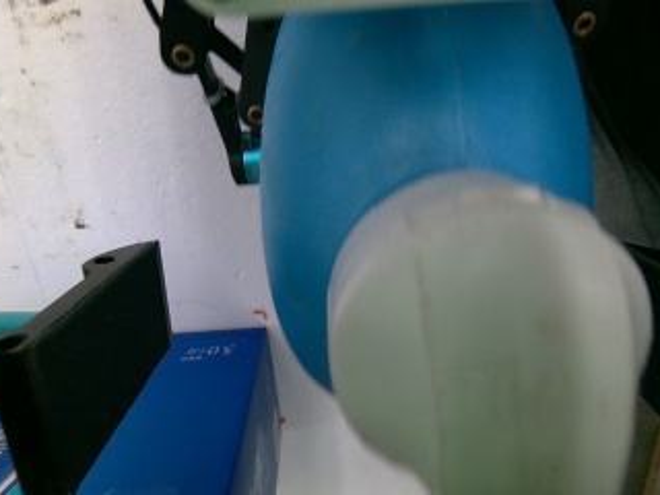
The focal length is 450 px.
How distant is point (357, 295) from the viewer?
61mm

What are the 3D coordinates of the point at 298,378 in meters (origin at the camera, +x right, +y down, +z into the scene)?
(-0.025, 0.102, 0.349)

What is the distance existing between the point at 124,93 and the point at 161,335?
0.757ft

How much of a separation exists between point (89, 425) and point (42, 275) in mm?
295

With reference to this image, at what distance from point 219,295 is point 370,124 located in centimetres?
27.1

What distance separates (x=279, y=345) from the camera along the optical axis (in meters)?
0.339

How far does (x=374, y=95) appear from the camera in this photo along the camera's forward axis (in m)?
0.073

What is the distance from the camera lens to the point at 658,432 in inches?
48.05

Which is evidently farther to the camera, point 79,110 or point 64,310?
point 79,110

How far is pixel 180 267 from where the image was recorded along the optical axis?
1.040 ft

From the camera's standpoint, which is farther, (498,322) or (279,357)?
(279,357)

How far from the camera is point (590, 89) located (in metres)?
0.370

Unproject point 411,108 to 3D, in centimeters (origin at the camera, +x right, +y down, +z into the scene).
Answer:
(1.3, -2.2, 7.2)

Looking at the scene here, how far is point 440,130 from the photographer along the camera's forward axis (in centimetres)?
7.1

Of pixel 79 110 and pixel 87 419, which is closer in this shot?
pixel 87 419

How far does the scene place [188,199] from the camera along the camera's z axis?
30.0 centimetres

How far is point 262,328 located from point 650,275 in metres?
0.276

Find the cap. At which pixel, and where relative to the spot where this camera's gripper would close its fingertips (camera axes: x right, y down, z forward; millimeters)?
(479,349), offset (8, 6, -54)
